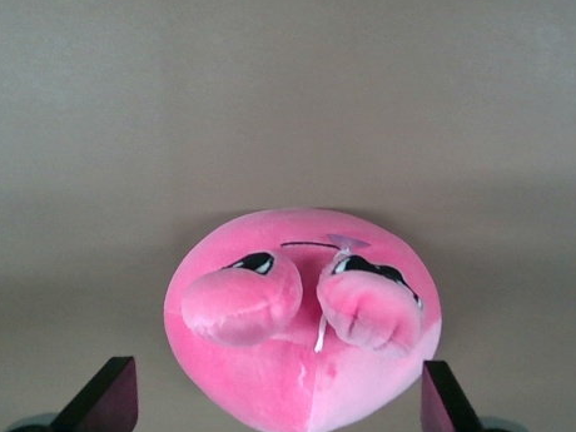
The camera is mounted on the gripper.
1. How far from the camera would you say the spot at pixel (190, 15) is?
about 366 mm
2. Say the depth of the spot at pixel (154, 103).
about 381 mm
3. Is the distance from the camera to the spot at pixel (172, 411) greater than the distance to the spot at pixel (376, 343)?
yes
4. What depth would a depth sensor at the camera report for the spot at pixel (301, 357)?
about 258 mm
5. Checking: how far is the spot at pixel (135, 208) from my camera right now?
about 400 mm
6. Give me the depth of the spot at pixel (547, 264).
about 390 mm
